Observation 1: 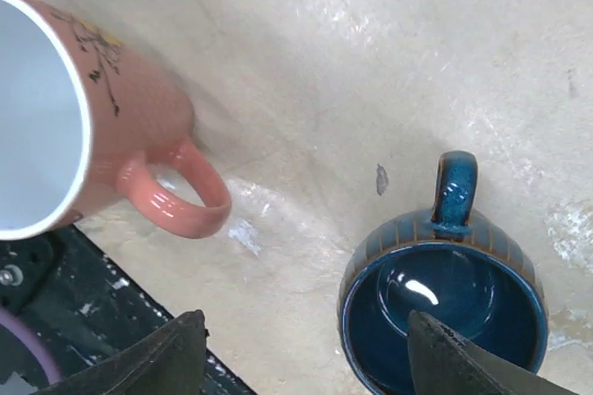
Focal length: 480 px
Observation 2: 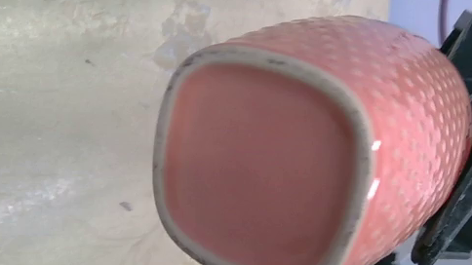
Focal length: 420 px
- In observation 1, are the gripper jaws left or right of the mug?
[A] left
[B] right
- [B] right
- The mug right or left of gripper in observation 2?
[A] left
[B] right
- [B] right
